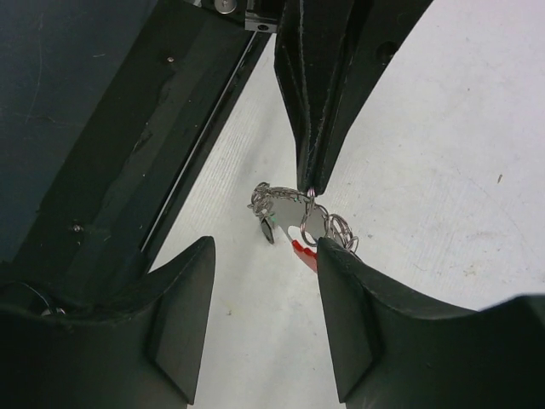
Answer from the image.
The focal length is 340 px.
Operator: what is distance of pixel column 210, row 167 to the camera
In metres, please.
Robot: Depth: 0.416 metres.
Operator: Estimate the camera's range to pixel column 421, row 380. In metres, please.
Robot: About 0.056 metres from the camera.
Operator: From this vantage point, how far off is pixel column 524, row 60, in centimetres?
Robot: I'd estimate 44.8 centimetres.
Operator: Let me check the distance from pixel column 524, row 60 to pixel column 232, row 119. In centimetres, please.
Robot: That's roughly 40.2 centimetres.
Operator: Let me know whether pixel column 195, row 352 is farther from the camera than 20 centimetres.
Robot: nope
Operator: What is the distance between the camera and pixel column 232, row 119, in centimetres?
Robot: About 42.7 centimetres from the camera.
